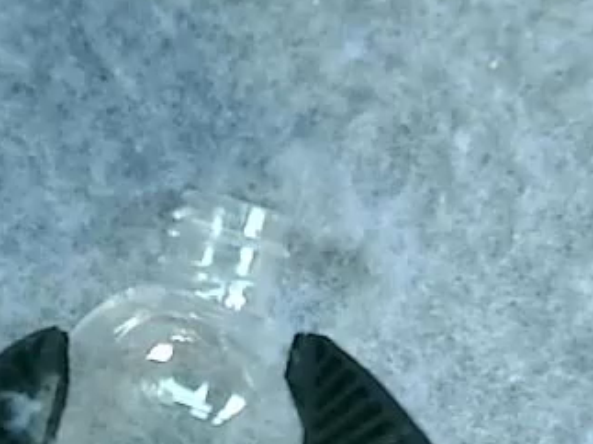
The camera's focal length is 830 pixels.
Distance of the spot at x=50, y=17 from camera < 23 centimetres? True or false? true
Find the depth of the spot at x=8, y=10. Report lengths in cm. 11.8 centimetres
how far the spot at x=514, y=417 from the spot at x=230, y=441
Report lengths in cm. 5.3 centimetres
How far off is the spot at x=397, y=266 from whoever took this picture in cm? 14.3 centimetres
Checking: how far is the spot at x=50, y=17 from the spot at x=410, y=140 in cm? 6.0 centimetres
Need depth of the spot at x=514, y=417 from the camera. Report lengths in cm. 15.7 centimetres
